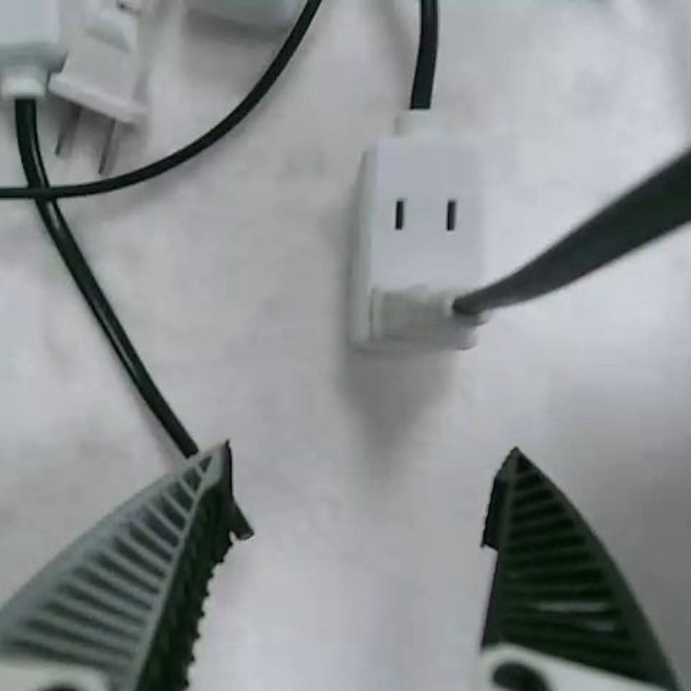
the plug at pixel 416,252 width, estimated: 1.2 inches
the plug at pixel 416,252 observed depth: 6.0 inches
